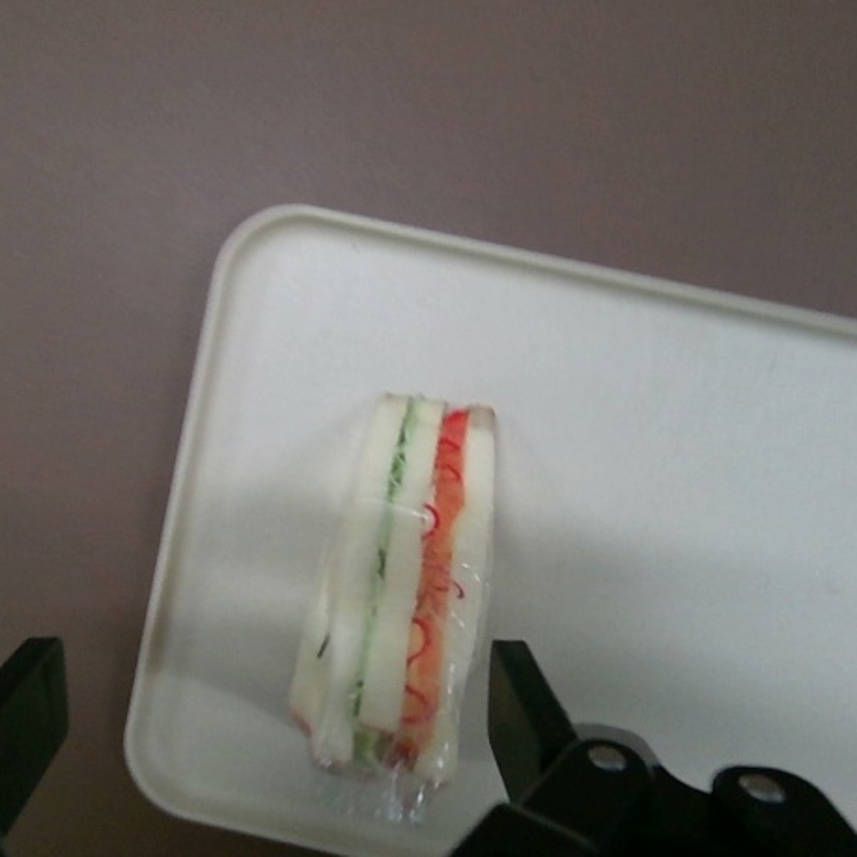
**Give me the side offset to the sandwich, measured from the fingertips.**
0.035 m right

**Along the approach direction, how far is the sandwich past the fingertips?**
0.085 m

